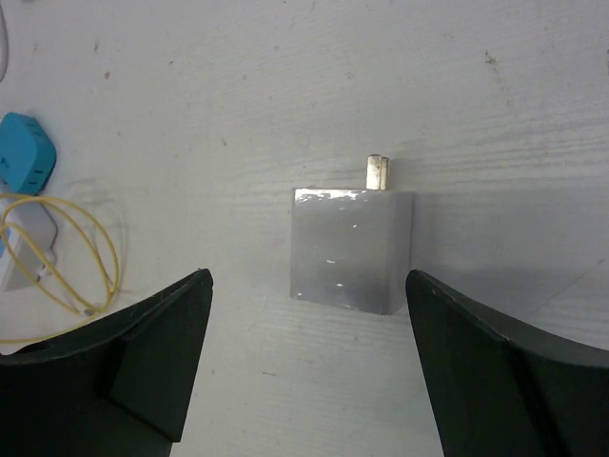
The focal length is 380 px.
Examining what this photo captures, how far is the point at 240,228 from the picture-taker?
0.235 metres

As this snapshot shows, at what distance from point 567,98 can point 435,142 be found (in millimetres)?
53

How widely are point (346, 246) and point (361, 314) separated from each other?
0.161ft

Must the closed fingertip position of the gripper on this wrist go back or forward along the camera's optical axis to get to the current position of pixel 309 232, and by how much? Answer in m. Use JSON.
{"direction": "forward", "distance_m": 0.030}

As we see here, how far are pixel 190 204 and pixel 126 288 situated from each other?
0.331 feet

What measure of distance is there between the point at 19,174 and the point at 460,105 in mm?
359

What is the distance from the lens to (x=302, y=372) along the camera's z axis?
0.221m

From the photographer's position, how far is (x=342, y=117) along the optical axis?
7.73 inches

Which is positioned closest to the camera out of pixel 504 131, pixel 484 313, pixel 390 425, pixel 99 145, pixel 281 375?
pixel 484 313

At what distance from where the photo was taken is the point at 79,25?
299mm

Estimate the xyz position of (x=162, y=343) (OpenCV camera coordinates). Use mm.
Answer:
(-41, 29, 101)

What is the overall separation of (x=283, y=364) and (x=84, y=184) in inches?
9.01

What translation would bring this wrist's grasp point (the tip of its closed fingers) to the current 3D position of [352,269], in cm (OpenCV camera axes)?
(2.0, -0.2, 2.0)

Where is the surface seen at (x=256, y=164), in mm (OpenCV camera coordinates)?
(-33, -42, 225)

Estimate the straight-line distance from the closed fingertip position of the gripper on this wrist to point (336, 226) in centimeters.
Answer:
3.4

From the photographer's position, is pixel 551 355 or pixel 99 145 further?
pixel 99 145

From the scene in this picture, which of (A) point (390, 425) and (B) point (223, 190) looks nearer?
(A) point (390, 425)

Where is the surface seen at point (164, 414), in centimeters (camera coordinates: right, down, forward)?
(-4.1, 5.0, 10.2)

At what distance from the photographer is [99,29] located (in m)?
0.288

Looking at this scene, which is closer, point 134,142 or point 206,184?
point 206,184

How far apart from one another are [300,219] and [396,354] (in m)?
0.085

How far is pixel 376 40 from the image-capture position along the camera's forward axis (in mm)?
184

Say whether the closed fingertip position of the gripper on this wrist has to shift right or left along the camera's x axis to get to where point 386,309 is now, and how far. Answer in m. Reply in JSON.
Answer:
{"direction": "right", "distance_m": 0.034}

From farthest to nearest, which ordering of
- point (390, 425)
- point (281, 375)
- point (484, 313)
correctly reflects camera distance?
1. point (281, 375)
2. point (390, 425)
3. point (484, 313)

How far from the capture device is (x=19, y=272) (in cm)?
33.6

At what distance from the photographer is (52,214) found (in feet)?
1.113

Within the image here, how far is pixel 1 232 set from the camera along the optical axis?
321 millimetres
